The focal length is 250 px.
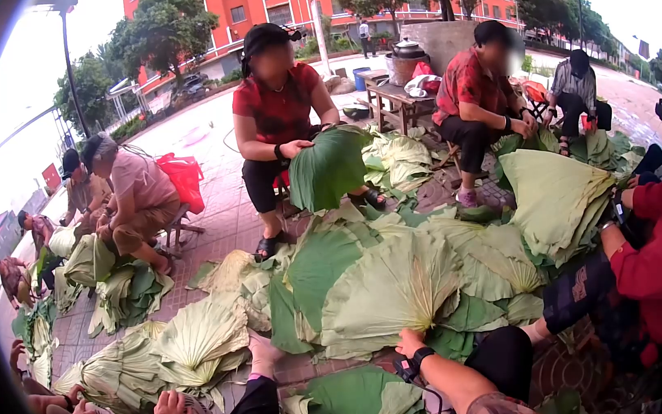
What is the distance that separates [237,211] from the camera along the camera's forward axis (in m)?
1.578

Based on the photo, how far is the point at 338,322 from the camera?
77.5 cm

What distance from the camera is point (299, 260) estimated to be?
0.989 metres

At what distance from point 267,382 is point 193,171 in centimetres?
124.0

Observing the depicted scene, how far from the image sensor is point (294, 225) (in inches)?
52.52

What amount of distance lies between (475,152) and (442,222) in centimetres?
32.9

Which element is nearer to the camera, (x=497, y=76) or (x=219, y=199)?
(x=497, y=76)

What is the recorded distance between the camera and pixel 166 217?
1.185 m

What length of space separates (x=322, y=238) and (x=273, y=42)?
2.736ft

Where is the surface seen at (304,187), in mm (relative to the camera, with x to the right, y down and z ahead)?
(-88, -64, 816)

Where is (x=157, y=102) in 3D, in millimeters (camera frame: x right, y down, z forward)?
(-5372, -3086, 5760)

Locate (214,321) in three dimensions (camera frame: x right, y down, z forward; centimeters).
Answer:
(-48.6, 46.5, 87.4)

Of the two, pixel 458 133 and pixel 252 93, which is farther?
pixel 458 133

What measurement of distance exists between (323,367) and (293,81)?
1.112 metres

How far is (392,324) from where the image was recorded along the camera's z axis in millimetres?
703

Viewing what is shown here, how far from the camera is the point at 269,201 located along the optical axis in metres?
1.097

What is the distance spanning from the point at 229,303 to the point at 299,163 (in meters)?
0.645

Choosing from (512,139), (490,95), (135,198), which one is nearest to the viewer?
(512,139)

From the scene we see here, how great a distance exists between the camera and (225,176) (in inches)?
82.21

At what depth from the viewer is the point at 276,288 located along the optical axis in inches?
38.12

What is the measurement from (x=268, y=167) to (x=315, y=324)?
0.622 meters

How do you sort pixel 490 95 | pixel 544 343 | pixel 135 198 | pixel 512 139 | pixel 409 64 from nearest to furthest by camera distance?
pixel 544 343 → pixel 512 139 → pixel 490 95 → pixel 135 198 → pixel 409 64
